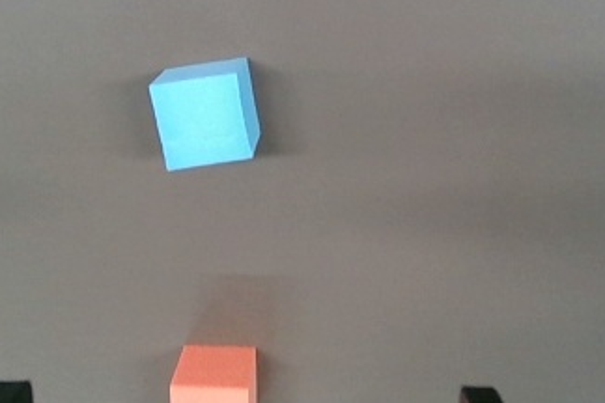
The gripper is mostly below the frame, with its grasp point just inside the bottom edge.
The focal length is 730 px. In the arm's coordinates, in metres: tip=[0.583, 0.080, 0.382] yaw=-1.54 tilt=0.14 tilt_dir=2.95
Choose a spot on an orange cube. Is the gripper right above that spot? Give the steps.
Orange cube: pixel (213, 402)
Going straight down, the gripper lands at: (297, 87)
Gap right in the image ≈ -0.066 m
Gap up in the image ≈ -0.232 m
Image right, in the arm's axes = (cos(yaw), sin(yaw)) = (cos(-1.54), sin(-1.54)) = (0.031, -1.000)
Image up, in the arm's axes = (-sin(yaw), cos(yaw)) = (1.000, 0.031)
Move = gap right × image right + gap up × image up = -0.066 × (0.031, -1.000) + (-0.232) × (1.000, 0.031) = (-0.234, 0.059) m
Target = tip + move = (0.583, 0.080) + (-0.234, 0.059) = (0.349, 0.139) m
Distance to move = √((-0.234)² + 0.059²) = 0.241 m
Lined up (within 0.02 m)? 0.241 ≥ 0.02, so no
